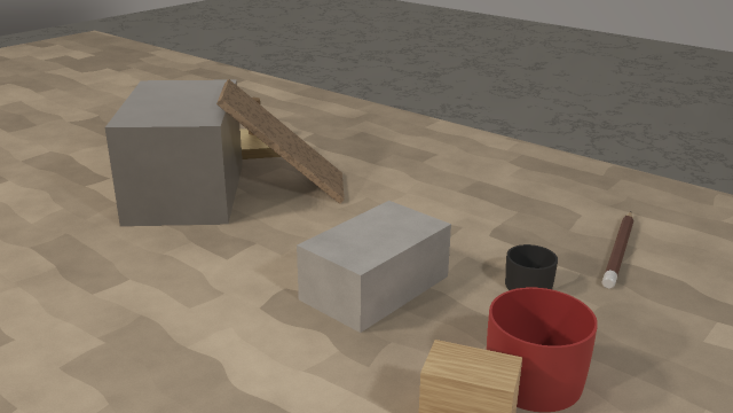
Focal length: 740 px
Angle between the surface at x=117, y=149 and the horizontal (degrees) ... 90
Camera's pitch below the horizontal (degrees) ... 26
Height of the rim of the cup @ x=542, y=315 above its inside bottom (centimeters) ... 4.3
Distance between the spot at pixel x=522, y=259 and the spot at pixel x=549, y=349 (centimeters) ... 16.1
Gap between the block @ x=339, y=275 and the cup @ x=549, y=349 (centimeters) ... 8.1
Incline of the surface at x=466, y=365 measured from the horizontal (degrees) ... 0
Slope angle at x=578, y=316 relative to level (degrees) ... 90
